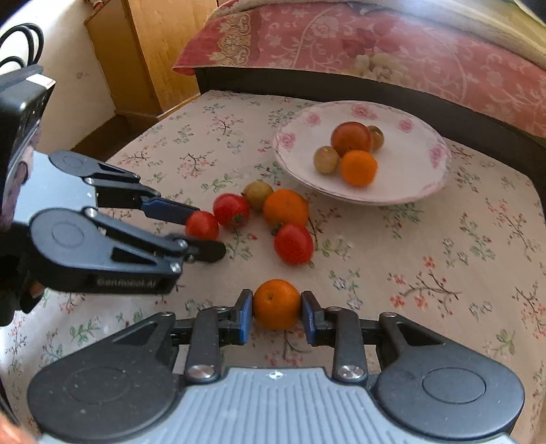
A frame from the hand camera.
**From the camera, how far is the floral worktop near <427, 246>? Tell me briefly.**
I'd say 18.1 cm.

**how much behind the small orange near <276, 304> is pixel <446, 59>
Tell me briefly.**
About 7.0 cm.

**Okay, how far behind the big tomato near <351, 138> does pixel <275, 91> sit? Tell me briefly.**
Roughly 15.7 cm farther from the camera.

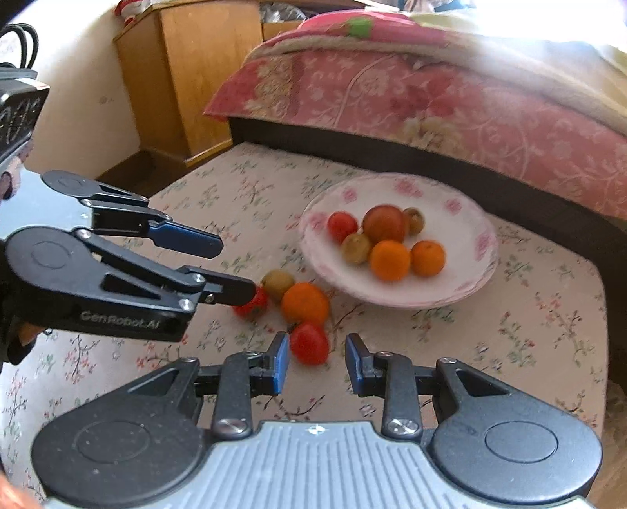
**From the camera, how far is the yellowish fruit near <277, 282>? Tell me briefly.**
I'd say 23.0 cm.

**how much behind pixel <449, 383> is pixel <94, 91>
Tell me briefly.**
About 63.5 cm.

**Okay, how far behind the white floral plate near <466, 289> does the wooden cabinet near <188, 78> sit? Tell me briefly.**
Roughly 44.1 cm farther from the camera.

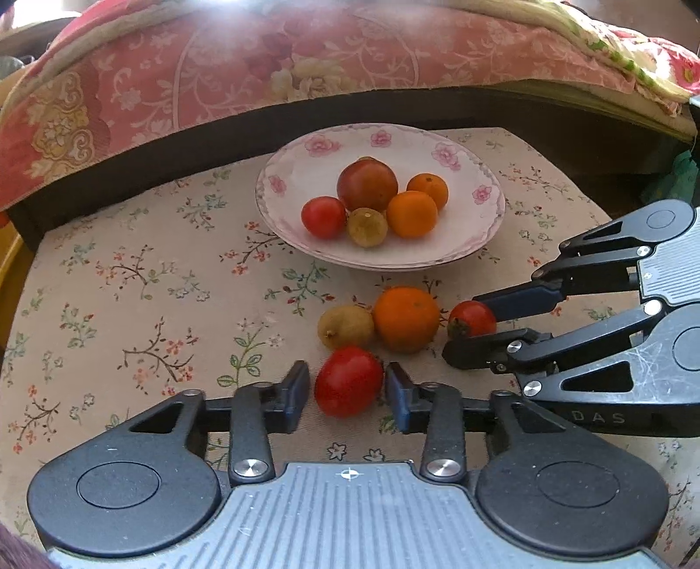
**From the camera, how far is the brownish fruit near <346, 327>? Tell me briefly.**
I'd say 16.3 cm.

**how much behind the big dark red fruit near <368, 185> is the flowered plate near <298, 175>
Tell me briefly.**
About 4.3 cm.

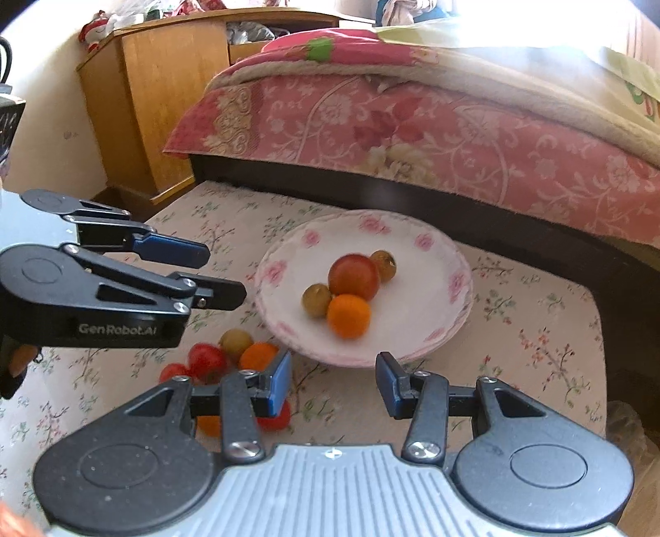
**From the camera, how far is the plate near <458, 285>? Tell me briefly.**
I'd say 24.0 cm.

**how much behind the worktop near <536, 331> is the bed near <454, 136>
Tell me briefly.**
About 4.2 cm.

